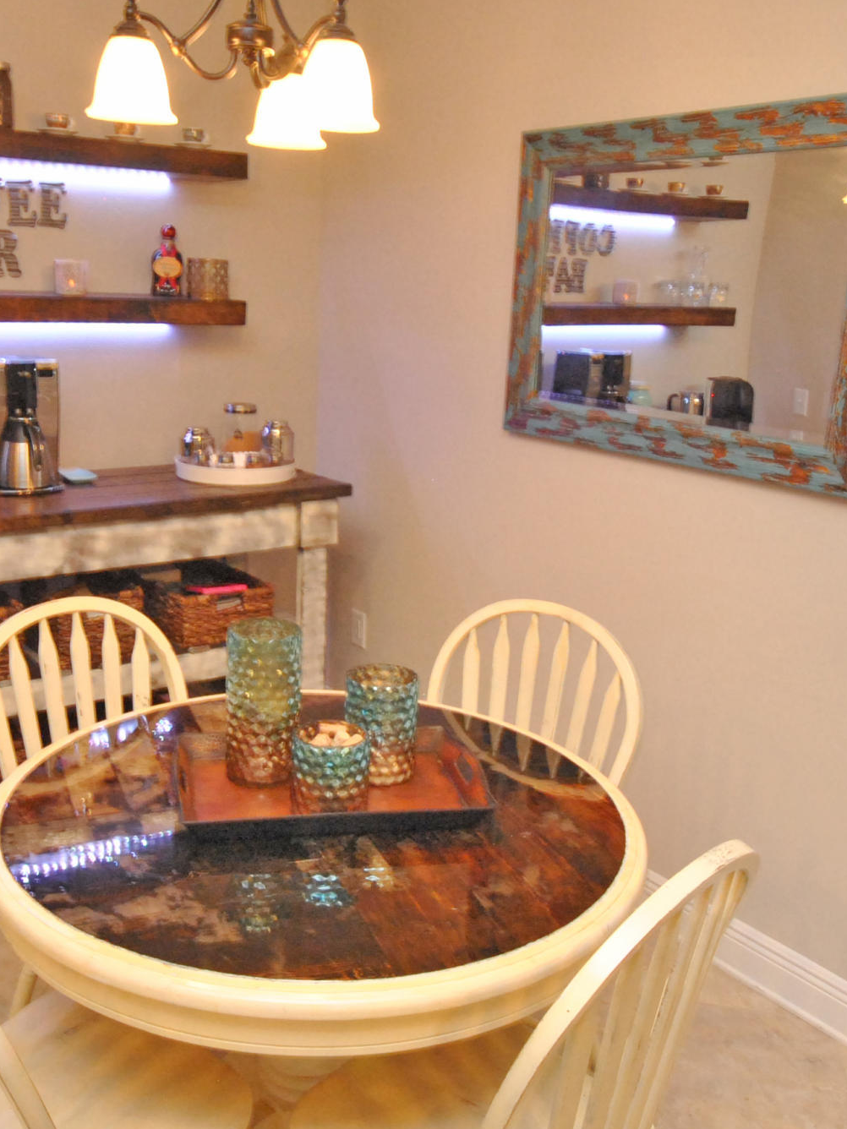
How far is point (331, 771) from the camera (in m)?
1.641
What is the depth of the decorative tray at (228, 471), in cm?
337.2
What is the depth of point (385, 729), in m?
1.756
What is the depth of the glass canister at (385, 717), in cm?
181.5
